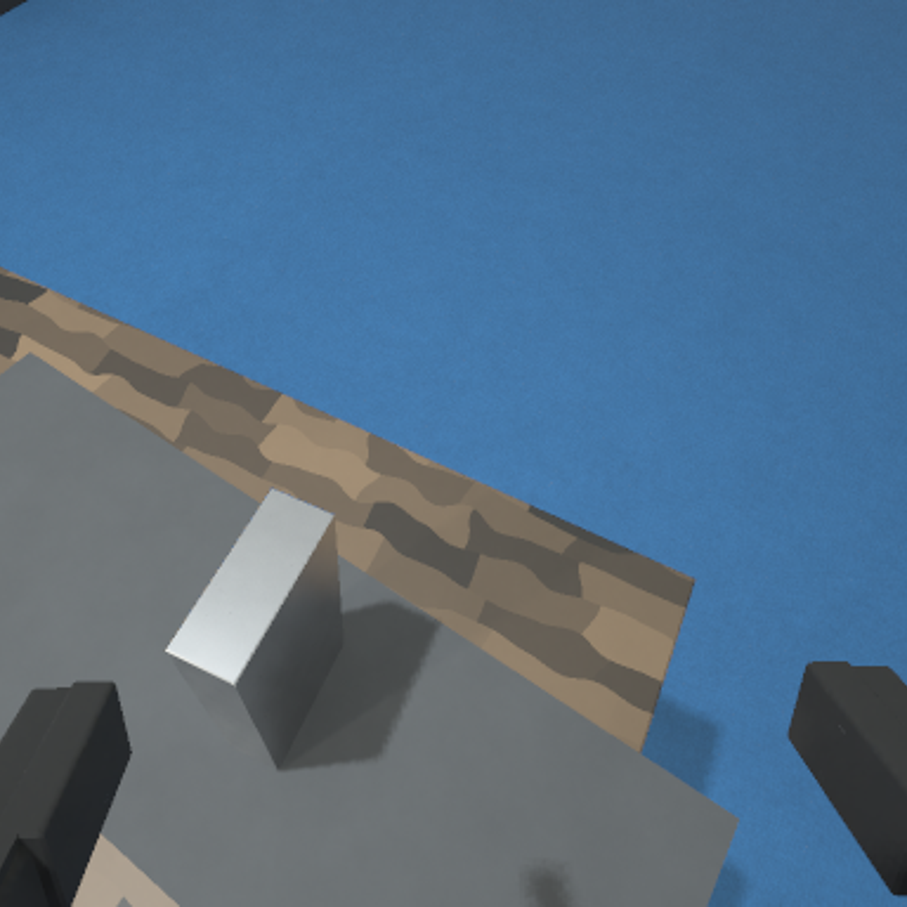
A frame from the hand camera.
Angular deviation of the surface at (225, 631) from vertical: 90°
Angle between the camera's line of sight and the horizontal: 55°
